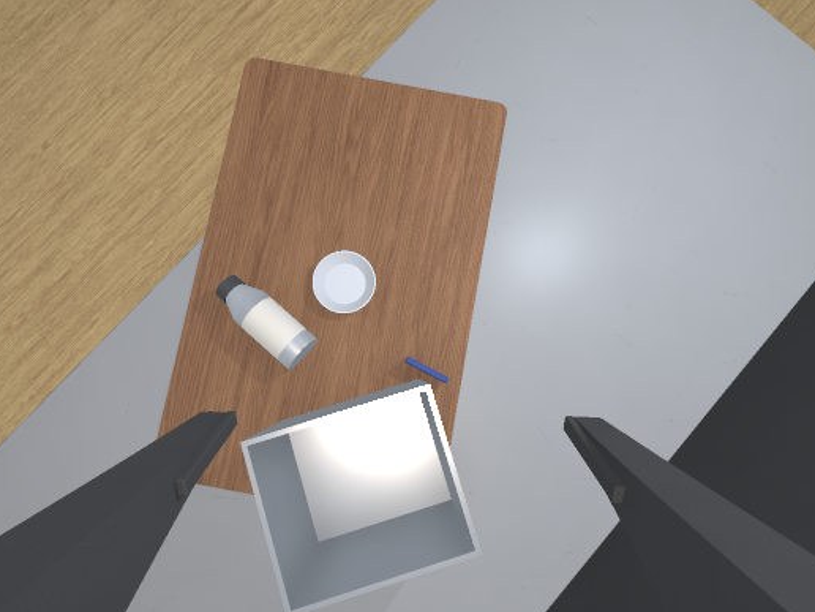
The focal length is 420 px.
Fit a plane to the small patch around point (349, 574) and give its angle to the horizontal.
Approximately 90 degrees.
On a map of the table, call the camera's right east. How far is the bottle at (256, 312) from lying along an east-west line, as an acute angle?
Approximately 41 degrees.
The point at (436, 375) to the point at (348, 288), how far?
Approximately 5.5 inches.
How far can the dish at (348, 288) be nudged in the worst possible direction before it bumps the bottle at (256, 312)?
Approximately 1.3 inches.
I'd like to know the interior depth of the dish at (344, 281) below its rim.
Approximately 0.4 inches.
